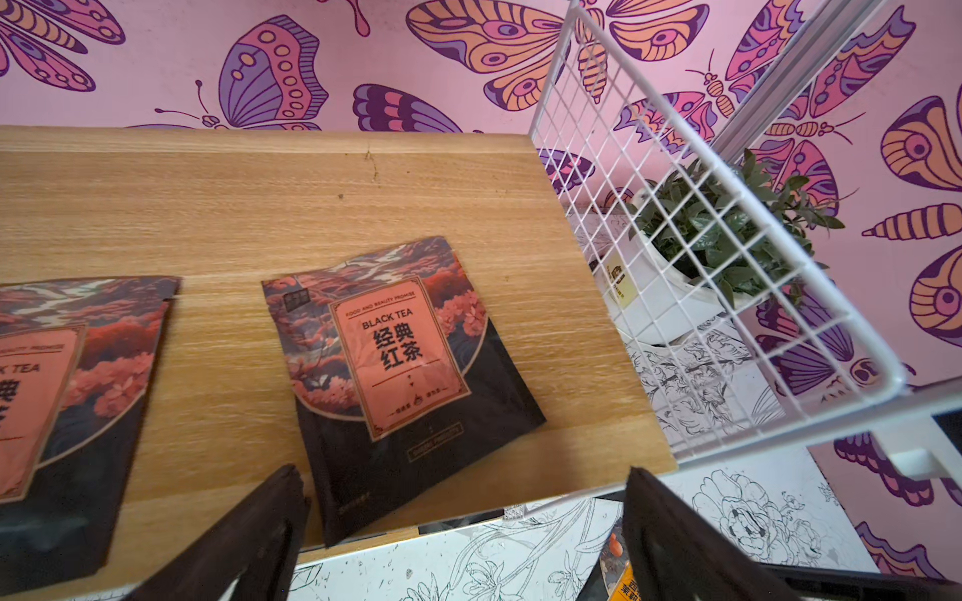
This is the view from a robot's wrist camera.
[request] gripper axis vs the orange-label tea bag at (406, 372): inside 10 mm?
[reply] no
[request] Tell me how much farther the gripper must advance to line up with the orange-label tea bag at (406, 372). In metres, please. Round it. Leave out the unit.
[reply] 0.03
